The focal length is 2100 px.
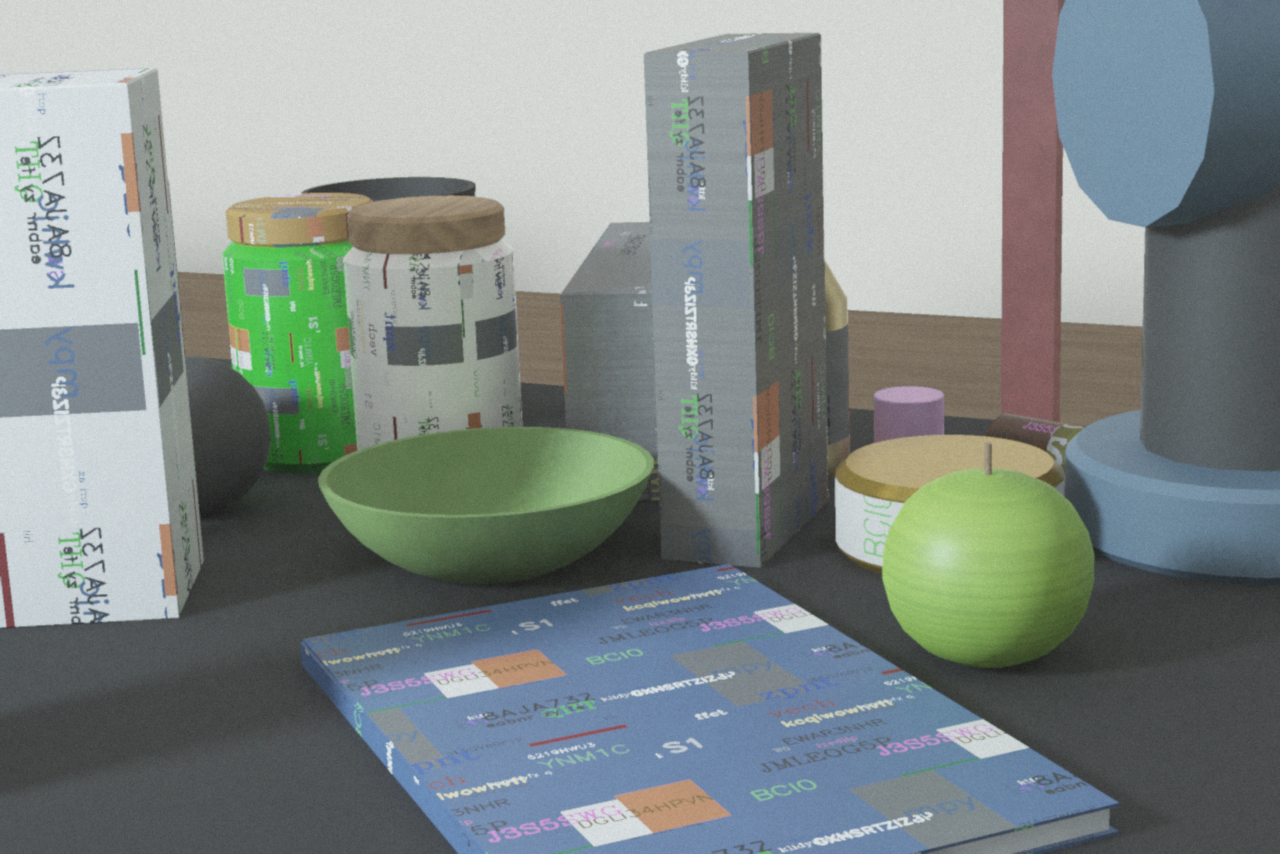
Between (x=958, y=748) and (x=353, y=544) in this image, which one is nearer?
(x=958, y=748)

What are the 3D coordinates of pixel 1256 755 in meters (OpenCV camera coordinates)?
(0.176, 0.094, 0.600)

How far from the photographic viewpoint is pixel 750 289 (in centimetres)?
75.4

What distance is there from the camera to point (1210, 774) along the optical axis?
58.8 cm

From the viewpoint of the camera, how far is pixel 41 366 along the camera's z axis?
72.4 centimetres

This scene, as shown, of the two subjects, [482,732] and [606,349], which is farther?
[606,349]

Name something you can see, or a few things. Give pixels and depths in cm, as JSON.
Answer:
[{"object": "box", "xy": [737, 292], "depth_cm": 75.6}, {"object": "jar", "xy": [294, 321], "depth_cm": 91.2}]

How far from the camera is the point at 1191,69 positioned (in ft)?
2.31

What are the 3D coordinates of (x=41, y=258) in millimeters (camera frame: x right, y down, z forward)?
(-204, -57, 715)

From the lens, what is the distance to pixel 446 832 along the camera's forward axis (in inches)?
22.25

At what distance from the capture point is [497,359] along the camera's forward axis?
86.7 centimetres

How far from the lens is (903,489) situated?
0.75 meters

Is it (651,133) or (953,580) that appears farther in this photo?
(651,133)

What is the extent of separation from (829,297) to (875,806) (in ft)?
1.18

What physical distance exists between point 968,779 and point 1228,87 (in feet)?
0.87

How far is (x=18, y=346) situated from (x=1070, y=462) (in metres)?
0.39

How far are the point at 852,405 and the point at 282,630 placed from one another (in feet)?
12.77

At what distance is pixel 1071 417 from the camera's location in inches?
173.56
